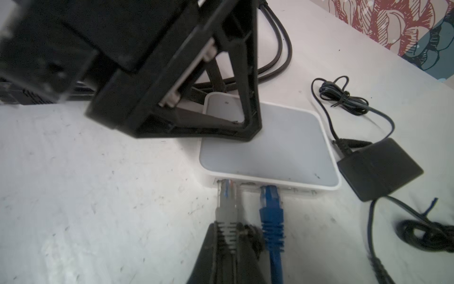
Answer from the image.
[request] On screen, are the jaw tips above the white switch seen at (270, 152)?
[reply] no
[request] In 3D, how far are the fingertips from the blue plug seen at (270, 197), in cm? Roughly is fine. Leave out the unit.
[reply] 3
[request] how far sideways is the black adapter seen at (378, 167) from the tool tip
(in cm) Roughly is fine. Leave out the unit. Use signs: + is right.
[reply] 12
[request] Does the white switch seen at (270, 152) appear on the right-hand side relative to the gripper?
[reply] yes
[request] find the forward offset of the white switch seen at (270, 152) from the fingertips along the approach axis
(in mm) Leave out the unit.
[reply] 35
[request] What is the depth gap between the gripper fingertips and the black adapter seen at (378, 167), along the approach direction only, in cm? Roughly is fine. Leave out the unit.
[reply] 4
